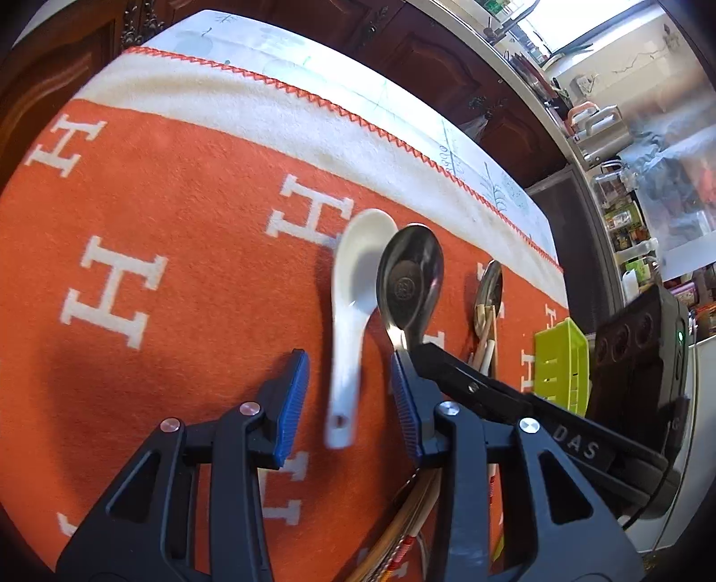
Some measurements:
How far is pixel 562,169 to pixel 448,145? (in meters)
0.841 m
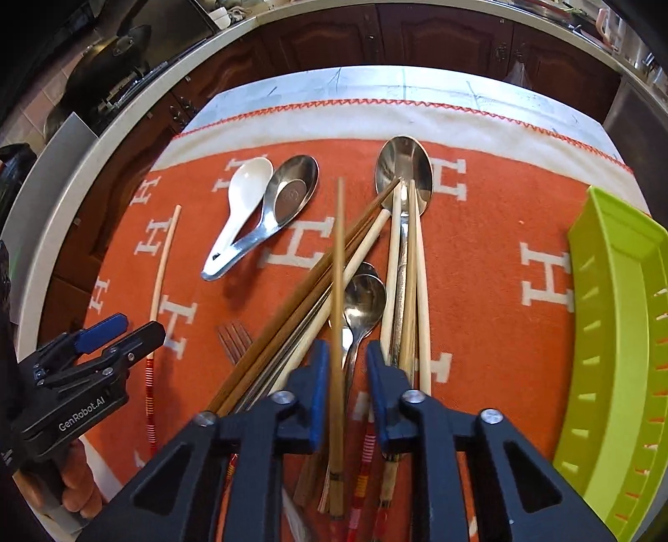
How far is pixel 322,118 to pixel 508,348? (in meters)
0.257 m
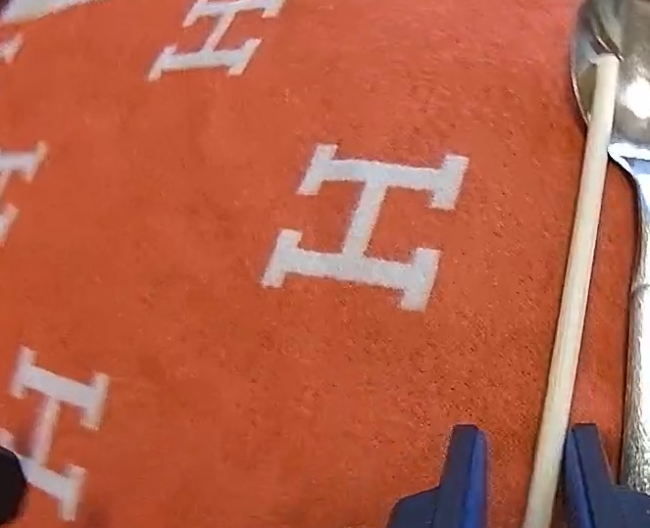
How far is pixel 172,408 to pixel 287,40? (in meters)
0.126 m
